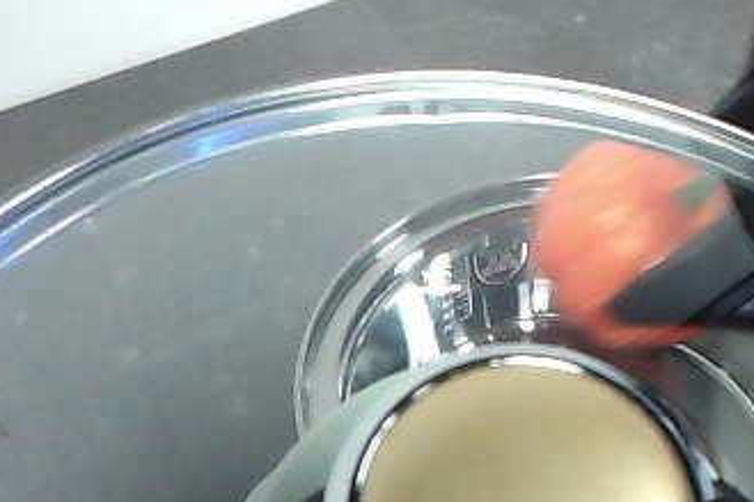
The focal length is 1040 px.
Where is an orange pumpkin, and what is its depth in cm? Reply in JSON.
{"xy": [624, 205], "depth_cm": 23.3}
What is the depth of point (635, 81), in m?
0.79
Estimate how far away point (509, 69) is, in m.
0.80
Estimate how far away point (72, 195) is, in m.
0.20
